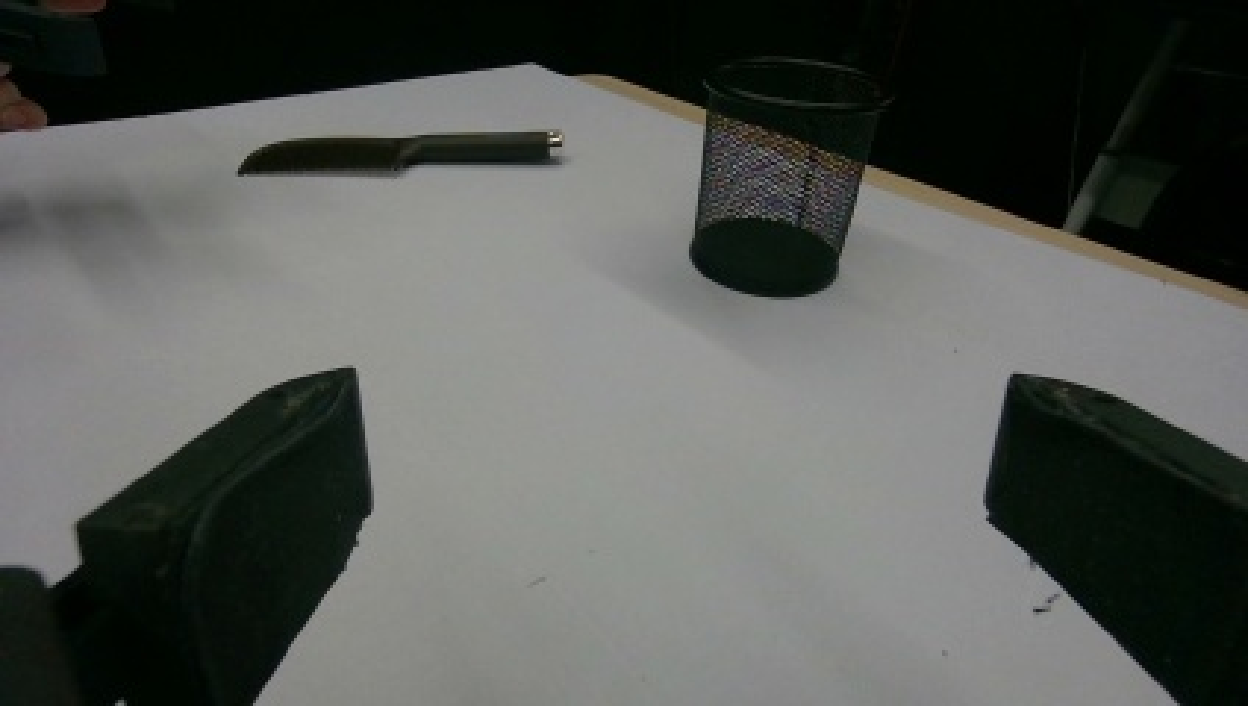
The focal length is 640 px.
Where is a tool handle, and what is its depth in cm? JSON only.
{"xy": [475, 145], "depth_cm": 45.2}
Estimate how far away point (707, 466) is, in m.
0.234
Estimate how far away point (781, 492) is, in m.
0.226
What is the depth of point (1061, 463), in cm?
7.7
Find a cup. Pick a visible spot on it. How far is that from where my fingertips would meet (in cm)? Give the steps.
Where the fingertips would meet: at (673, 389), depth ≈ 11.2 cm
Cup: at (796, 110), depth ≈ 27.7 cm
Ahead = object depth − fingertip depth = 27.7 − 11.2 = 16.5 cm
Right of the fingertips ≈ 6.7 cm
Down from the fingertips ≈ -11.2 cm
Straight-line distance = √(ahead² + right² + down²) = √(16.5² + 6.7² + (-11.2)²) = 21.0 cm
